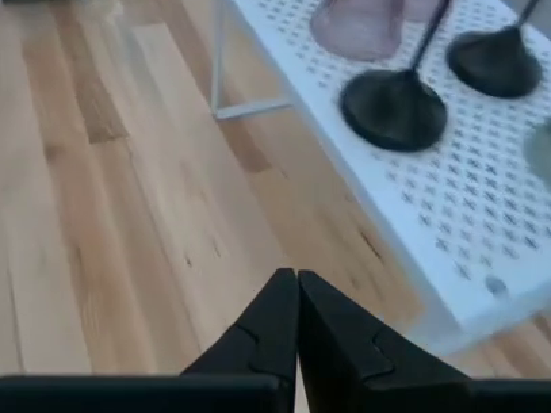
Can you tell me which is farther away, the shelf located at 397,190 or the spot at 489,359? the spot at 489,359
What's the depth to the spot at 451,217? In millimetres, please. 243 mm
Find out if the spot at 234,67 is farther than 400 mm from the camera yes
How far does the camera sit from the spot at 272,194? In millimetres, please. 434 mm
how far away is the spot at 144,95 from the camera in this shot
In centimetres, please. 48.9 cm
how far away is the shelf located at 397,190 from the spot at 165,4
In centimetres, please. 49.4 cm
